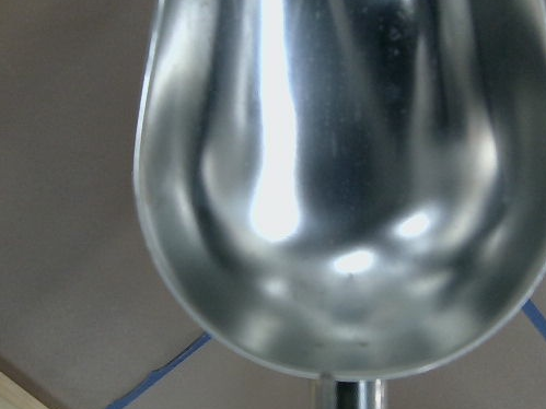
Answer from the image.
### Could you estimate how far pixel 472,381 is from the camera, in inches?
16.0 inches

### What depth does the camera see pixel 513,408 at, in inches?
16.4 inches

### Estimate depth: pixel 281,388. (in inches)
15.9 inches

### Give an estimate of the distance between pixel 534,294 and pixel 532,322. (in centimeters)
2.5 centimeters

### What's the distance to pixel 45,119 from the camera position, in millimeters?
337 millimeters

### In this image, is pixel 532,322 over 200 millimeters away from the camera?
yes

